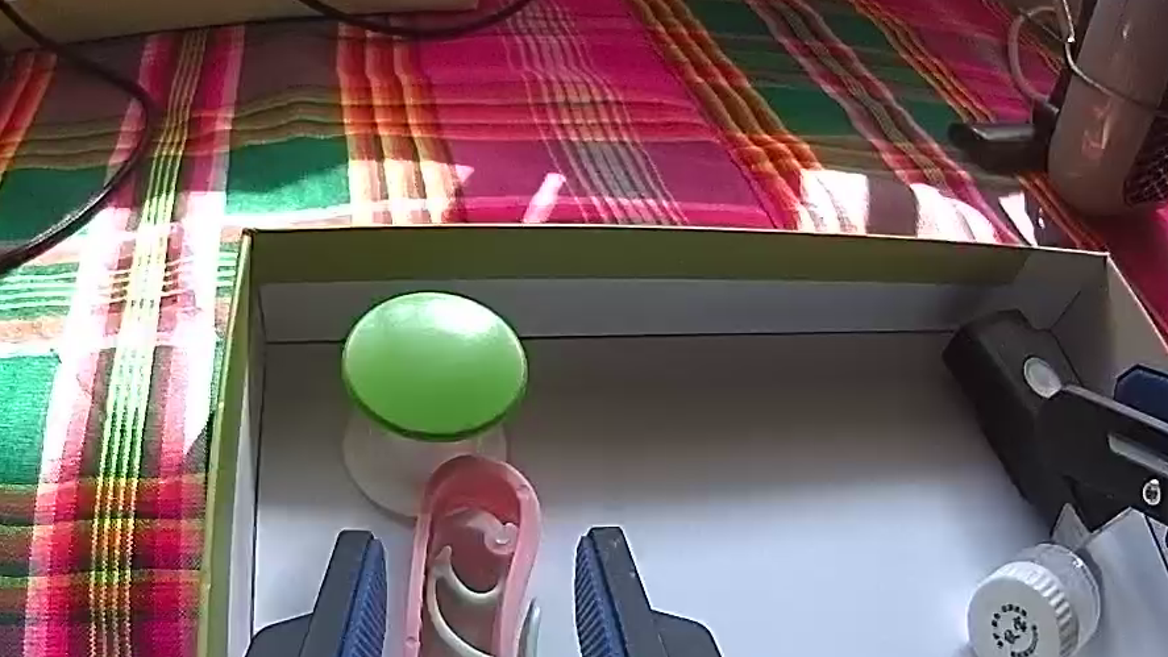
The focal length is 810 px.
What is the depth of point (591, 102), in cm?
26.4
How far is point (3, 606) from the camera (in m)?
0.137
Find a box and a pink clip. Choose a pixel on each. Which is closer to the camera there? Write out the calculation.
Box: pixel (751, 399), depth ≈ 18.5 cm
Pink clip: pixel (479, 519), depth ≈ 13.9 cm
Compare the depths: 13.9 < 18.5
Answer: pink clip
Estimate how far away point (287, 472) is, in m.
0.162
